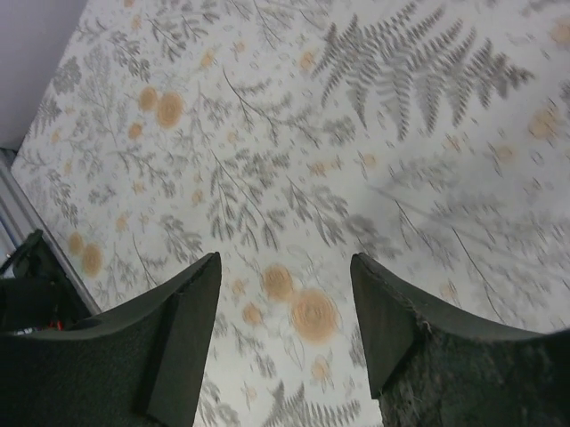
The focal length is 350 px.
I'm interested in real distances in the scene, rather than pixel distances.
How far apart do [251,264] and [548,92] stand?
24.6 cm

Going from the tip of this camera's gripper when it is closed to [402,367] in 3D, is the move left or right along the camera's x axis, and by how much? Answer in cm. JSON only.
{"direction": "right", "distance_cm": 2.9}

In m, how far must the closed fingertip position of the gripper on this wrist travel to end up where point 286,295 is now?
0.146

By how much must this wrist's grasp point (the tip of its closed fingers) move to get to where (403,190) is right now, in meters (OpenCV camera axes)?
(0.083, -0.038, 0.102)

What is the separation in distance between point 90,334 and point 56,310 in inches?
16.95

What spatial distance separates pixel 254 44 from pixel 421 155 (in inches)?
7.55

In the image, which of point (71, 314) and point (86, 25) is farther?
point (86, 25)

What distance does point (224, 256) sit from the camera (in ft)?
1.052

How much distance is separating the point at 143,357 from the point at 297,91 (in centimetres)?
27.0

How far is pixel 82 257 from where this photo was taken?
0.424 m

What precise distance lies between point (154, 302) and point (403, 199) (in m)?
0.201

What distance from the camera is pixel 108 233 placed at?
1.324 feet

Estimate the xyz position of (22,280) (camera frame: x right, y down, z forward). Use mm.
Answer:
(-301, 72, 391)

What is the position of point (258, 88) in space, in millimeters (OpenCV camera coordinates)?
(-27, -119, 320)

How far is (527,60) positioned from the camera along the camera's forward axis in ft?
0.726

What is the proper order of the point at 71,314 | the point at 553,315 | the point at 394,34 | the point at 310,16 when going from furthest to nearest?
the point at 71,314
the point at 310,16
the point at 394,34
the point at 553,315

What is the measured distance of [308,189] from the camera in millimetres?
287

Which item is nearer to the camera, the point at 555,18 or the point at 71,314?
the point at 555,18

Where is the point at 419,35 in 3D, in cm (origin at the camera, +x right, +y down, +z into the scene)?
(9.7, -13.5, 25.5)

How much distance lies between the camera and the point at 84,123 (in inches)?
17.60

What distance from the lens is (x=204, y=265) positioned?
12.4cm

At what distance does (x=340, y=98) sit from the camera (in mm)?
281

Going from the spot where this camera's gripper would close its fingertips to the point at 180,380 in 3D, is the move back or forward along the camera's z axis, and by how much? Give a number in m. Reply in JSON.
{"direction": "back", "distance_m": 0.055}

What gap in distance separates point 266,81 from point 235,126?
1.98 inches

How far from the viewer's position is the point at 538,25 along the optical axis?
8.68 inches

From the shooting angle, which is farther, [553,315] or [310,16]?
[310,16]

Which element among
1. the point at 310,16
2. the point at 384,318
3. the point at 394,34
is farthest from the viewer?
the point at 310,16
